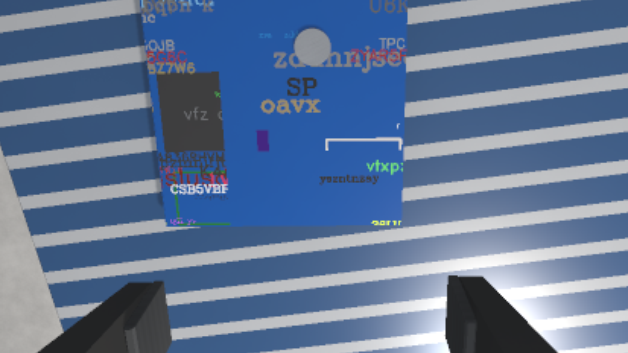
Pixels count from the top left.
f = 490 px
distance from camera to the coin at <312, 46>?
around 28.3 centimeters
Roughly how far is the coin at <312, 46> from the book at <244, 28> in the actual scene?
around 4.1 centimeters
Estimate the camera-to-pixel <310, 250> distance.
around 34.5 centimeters
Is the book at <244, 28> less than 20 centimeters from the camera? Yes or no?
no
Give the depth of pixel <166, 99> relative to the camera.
around 30.1 centimeters
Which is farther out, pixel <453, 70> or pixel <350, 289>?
pixel <350, 289>
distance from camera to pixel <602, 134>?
around 30.7 centimeters
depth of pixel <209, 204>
around 32.2 centimeters
